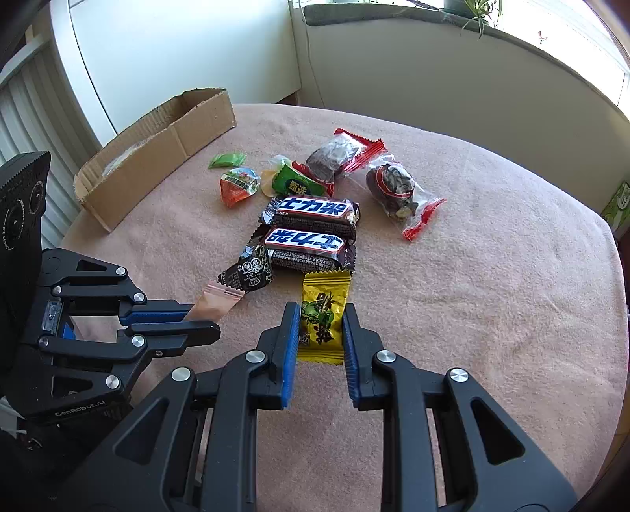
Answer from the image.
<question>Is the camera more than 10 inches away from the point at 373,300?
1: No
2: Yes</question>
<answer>1</answer>
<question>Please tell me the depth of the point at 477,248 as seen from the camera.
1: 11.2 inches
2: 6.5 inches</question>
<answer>2</answer>
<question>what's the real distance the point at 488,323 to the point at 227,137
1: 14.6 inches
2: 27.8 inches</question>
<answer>1</answer>
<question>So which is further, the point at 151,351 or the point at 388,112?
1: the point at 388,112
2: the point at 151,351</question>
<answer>1</answer>
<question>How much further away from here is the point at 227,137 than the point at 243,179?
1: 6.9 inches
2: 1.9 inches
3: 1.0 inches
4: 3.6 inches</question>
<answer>4</answer>
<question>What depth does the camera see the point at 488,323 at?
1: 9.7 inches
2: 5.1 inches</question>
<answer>2</answer>
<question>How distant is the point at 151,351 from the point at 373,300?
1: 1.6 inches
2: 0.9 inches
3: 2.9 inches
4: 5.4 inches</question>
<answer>4</answer>
